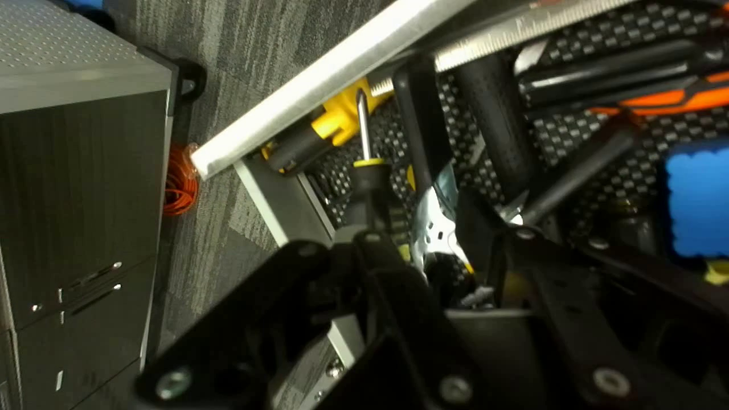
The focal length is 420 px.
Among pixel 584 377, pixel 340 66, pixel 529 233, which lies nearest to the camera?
pixel 584 377

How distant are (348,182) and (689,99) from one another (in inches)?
8.60

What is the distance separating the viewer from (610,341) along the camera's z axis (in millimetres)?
77

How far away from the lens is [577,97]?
0.240 meters

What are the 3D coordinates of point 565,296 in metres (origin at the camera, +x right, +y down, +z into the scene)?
(0.043, 0.020, 0.090)

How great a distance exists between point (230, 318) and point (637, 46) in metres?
0.239

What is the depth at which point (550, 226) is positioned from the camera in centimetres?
25.2

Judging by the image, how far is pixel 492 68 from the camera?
0.246 metres

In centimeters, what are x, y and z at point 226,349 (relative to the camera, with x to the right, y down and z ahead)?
(-2.7, 2.8, 8.1)

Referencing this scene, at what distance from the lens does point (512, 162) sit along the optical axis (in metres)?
0.255

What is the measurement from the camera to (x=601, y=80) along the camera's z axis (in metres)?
0.229

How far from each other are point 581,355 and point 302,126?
25.4cm

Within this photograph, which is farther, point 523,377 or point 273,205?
point 273,205

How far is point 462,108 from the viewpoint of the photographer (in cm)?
27.5

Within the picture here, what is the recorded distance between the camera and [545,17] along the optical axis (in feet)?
0.713

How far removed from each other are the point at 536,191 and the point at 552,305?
17.2 centimetres

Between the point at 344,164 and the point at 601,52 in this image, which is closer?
the point at 601,52
